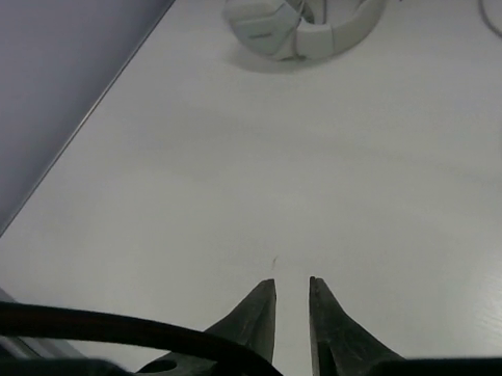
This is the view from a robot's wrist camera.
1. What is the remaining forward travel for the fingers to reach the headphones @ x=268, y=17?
42.2 cm
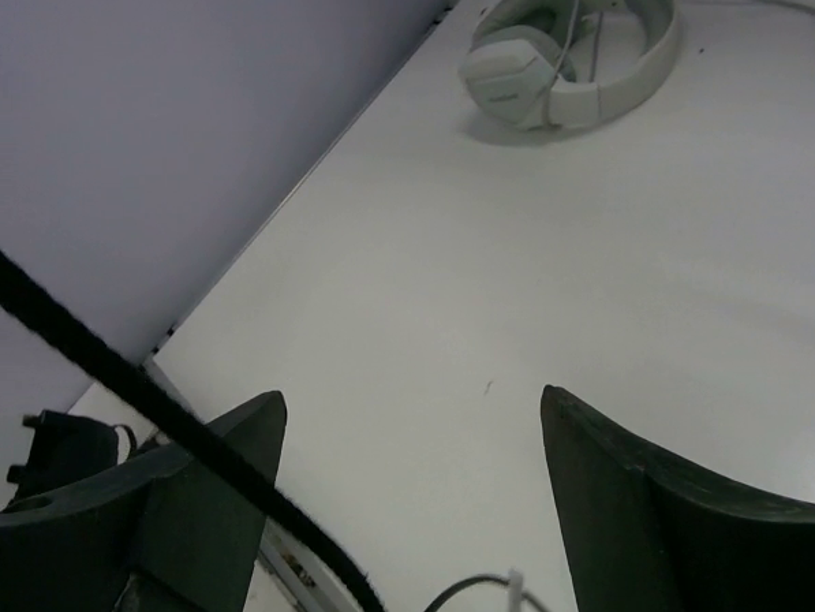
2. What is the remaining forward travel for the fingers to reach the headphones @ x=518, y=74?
41.3 cm
